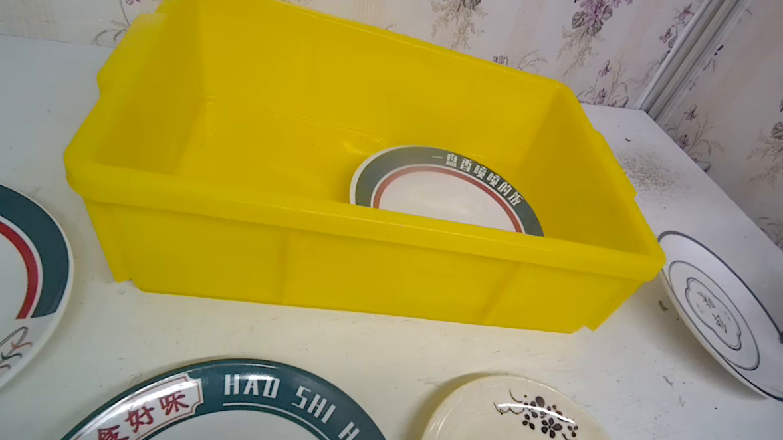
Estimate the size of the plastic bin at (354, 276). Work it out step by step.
True size ≈ 35.5 cm
Opposite edges: (91, 111), (659, 271)
Size in pixels = √((659 − 91)² + (271 − 111)²) = 590 px
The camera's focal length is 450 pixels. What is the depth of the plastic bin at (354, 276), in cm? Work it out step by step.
Distance from the camera = focal length × true size ÷ size in pixels = 450 × 35.5 ÷ 590 = 27.1 cm
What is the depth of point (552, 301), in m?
0.34
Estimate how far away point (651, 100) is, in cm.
81.6
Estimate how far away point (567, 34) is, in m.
0.67
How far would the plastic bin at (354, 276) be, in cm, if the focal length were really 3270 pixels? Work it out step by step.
Distance from the camera = focal length × true size ÷ size in pixels = 3270 × 35.5 ÷ 590 = 196.8 cm
